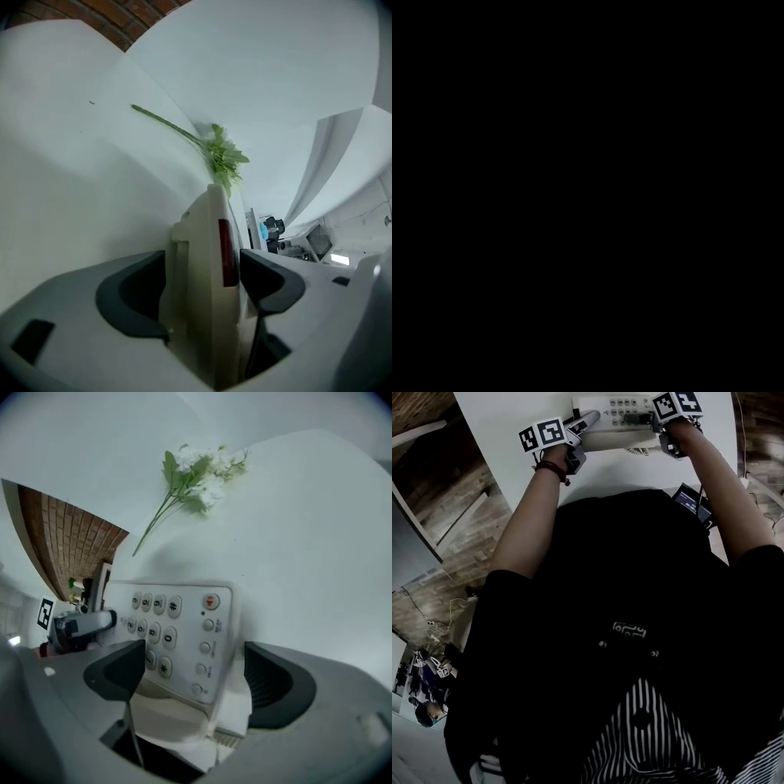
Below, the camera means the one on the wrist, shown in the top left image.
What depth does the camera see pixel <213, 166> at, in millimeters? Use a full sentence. From where the picture was taken, pixel <213, 166> is about 276 millimeters away.
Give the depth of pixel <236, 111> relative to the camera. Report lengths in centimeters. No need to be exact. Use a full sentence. The z-distance from the camera to pixel <236, 111> is 24 centimeters.
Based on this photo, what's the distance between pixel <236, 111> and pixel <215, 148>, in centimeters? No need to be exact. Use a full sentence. Pixel <236, 111> and pixel <215, 148> are 12 centimeters apart.
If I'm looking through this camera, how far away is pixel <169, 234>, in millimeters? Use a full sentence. The depth of pixel <169, 234> is 115 millimeters.
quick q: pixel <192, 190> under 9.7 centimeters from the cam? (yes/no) No
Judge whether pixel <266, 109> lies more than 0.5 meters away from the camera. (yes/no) No
